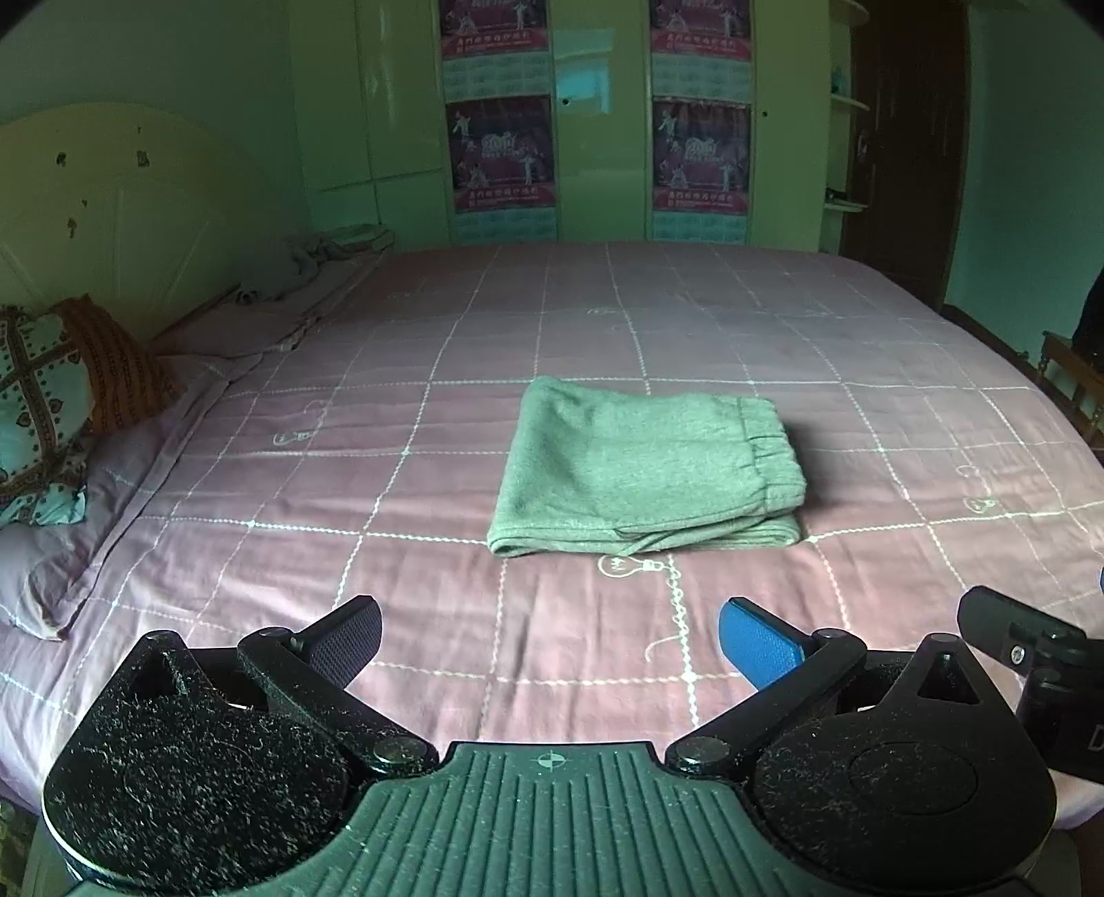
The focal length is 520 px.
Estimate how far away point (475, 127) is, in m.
1.57
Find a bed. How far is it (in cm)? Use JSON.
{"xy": [414, 385], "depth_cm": 74.5}
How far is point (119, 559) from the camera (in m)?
0.47
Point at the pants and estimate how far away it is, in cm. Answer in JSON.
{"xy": [646, 477], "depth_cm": 53.2}
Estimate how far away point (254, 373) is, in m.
0.82
